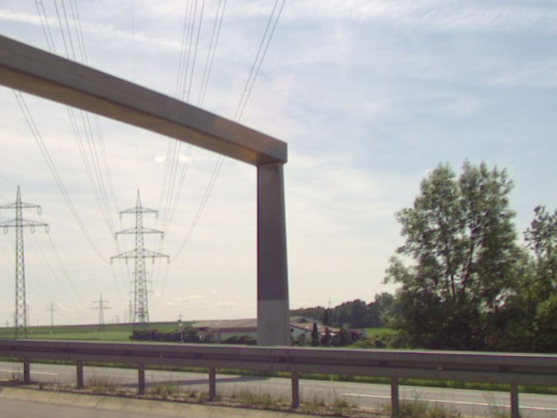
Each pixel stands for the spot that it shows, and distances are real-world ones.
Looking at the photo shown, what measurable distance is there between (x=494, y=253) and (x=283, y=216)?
2081cm

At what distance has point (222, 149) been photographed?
21389 mm

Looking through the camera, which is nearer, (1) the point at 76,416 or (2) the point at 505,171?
(1) the point at 76,416

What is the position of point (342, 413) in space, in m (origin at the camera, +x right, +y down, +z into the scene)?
(0.74, 2.33, 9.24)

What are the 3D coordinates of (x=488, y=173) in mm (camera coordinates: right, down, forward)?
(9692, -1542, 40360)

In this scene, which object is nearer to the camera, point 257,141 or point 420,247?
point 257,141

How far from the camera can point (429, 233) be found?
127ft

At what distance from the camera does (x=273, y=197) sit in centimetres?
2306

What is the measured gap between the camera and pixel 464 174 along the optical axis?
40439 millimetres

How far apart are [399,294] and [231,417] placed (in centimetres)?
3244

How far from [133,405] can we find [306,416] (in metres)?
2.65

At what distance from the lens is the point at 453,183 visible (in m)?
40.1

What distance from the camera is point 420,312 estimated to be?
39.0 meters

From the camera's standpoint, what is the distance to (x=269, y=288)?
22724 mm

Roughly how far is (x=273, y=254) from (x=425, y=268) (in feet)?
58.9

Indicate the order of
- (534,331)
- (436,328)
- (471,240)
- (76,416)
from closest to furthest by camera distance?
(76,416)
(534,331)
(436,328)
(471,240)

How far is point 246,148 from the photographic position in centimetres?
2139

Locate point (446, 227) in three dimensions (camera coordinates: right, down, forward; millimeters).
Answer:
(7533, 945, 38254)

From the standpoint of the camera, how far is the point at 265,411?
959cm

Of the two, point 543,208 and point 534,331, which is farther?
point 543,208

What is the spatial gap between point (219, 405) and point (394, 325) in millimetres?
31162

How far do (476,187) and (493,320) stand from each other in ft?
21.0

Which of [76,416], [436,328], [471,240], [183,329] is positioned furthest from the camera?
[471,240]
